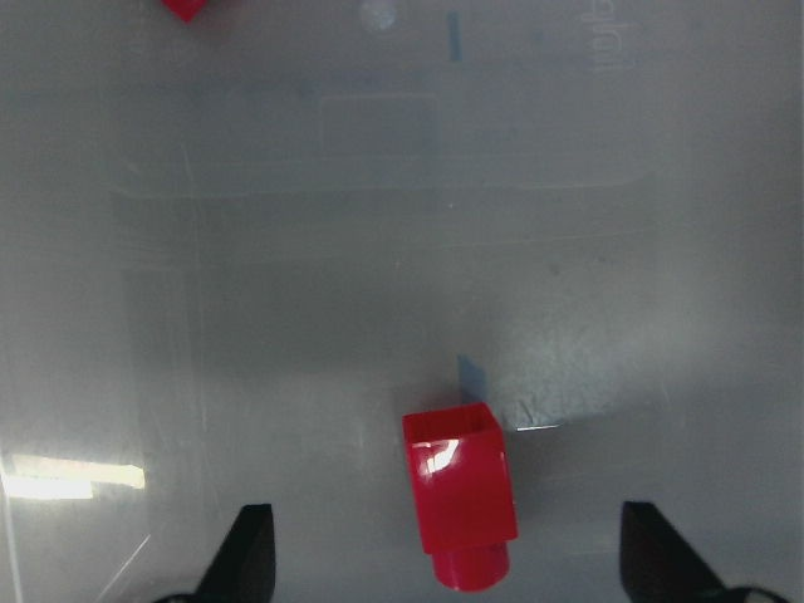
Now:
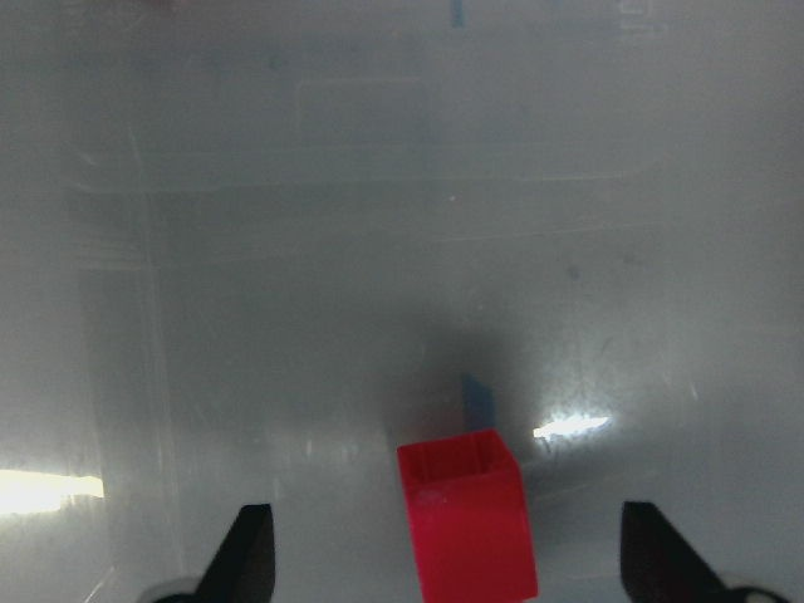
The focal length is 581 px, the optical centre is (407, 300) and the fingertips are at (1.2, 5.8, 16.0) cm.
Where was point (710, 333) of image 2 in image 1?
[674, 323]
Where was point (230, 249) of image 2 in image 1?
[258, 249]
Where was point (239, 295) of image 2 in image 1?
[264, 291]
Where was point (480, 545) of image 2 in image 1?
[468, 493]
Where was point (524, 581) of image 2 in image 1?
[505, 524]
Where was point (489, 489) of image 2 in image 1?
[475, 445]
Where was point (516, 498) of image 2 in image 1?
[498, 452]
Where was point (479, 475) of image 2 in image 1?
[467, 434]
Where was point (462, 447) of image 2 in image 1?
[457, 417]
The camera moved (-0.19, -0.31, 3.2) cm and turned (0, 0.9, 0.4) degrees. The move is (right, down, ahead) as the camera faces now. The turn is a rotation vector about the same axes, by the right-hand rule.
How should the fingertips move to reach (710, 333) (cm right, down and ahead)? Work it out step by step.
In image 1: (674, 323)
Lens distortion: small
With the camera's turn undone = (674, 323) rotated by (0, -0.9, -0.4) degrees = (663, 321)
Parallax in x = 663 − 710 = -47 px
Pixels from centre = 663 − 407 = 256 px
Depth = (focal length × move right − pixels from centre × move ahead) ÷ parallax = (581 × (-0.19) − 256 × 3.2) ÷ (-47) = (-110.39 − 819.2) ÷ (-47) = -929.59 ÷ (-47) = 19.8 cm
Right of the camera = (x − centre x) × depth ÷ focal length = (710 − 407) × 19.8 ÷ 581 = 10.3 cm
Down from the camera = (y − centre y) × depth ÷ focal length = (333 − 300) × 19.8 ÷ 581 = 1.1 cm
From the fingertips = (right, down, depth) − fingertips = (10.3, 1.1, 19.8) − (1.2, 5.8, 16.0) = (9.1, -4.7, 3.8) cm
Between the fingers? no
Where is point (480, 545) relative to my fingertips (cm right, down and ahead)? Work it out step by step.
In image 1: (468, 493)
Lens distortion: small
With the camera's turn undone = (468, 493) rotated by (0, -0.9, -0.4) degrees = (460, 492)
Parallax in y = 492 − 545 = -53 px
Pixels from centre = 492 − 300 = 192 px
Depth = (focal length × move down − pixels from centre × move ahead) ÷ parallax = (581 × (-0.31) − 192 × 3.2) ÷ (-53) = (-180.11 − 614.4) ÷ (-53) = -794.51 ÷ (-53) = 15.0 cm
Right of the camera = (x − centre x) × depth ÷ focal length = (480 − 407) × 15.0 ÷ 581 = 1.9 cm
Down from the camera = (y − centre y) × depth ÷ focal length = (545 − 300) × 15.0 ÷ 581 = 6.3 cm
From the fingertips = (right, down, depth) − fingertips = (1.9, 6.3, 15.0) − (1.2, 5.8, 16.0) = (0.7, 0.5, -1.0) cm
Between the fingers? yes
